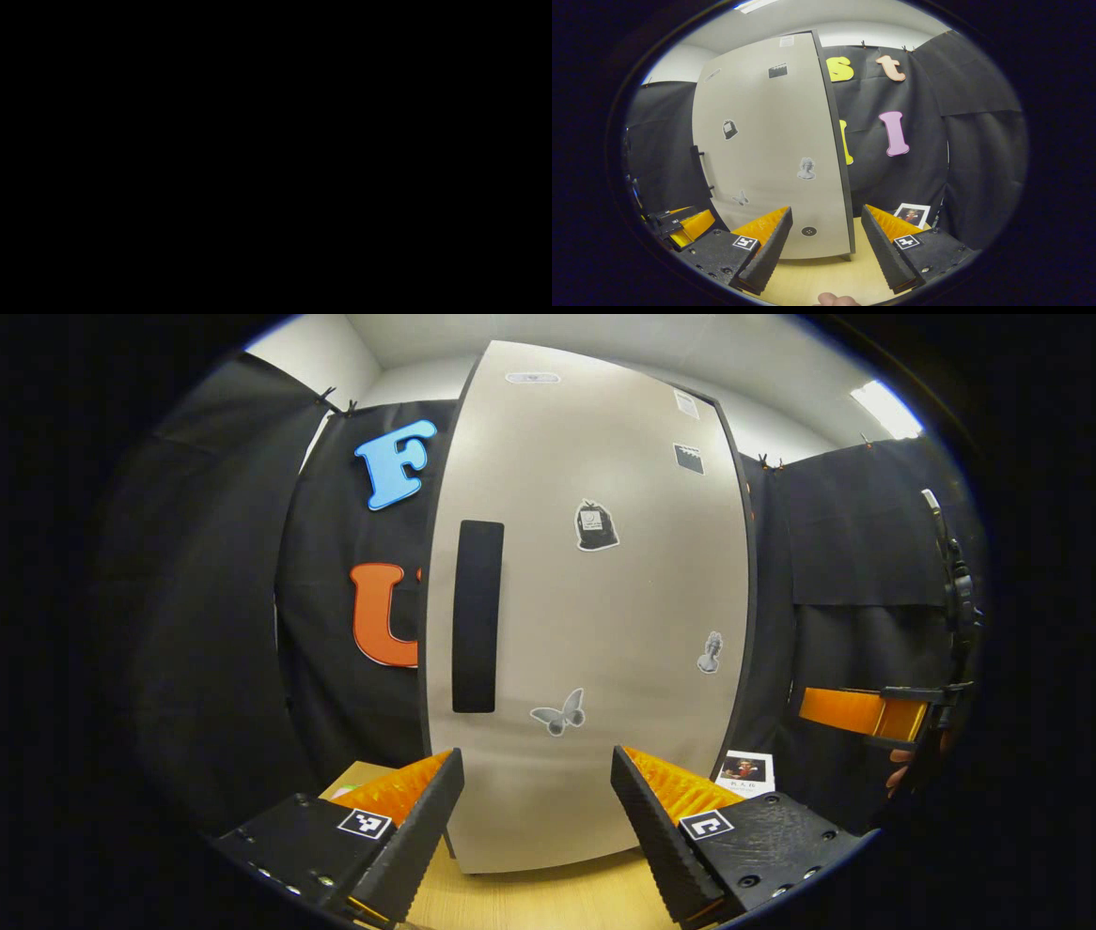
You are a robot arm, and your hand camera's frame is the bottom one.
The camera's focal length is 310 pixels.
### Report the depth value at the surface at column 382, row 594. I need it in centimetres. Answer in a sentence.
Looking through the camera, the surface at column 382, row 594 is about 65.1 centimetres away.

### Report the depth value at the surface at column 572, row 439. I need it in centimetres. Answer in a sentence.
Looking through the camera, the surface at column 572, row 439 is about 20.6 centimetres away.

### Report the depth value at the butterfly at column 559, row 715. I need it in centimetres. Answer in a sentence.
Looking through the camera, the butterfly at column 559, row 715 is about 21.9 centimetres away.

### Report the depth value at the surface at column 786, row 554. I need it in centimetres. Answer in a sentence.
Looking through the camera, the surface at column 786, row 554 is about 104.8 centimetres away.

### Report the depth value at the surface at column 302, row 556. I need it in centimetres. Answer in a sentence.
Looking through the camera, the surface at column 302, row 556 is about 58.7 centimetres away.

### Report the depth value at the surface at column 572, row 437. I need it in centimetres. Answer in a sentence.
Looking through the camera, the surface at column 572, row 437 is about 20.6 centimetres away.

